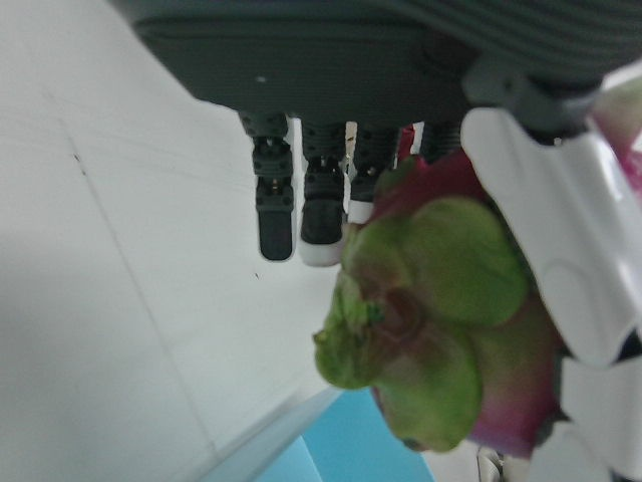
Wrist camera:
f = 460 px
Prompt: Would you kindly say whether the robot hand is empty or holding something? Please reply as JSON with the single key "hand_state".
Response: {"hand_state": "holding something"}

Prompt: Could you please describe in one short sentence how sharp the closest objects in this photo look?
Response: The closest objects look somewhat soft and blurry.

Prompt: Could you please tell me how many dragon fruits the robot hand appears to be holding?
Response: One dragon fruit

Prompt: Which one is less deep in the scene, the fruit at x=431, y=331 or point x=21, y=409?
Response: fruit at x=431, y=331

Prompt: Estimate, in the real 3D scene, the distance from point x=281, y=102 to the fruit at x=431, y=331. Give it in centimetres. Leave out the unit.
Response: 5.9

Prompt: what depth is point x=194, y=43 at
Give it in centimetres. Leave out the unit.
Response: 8.5

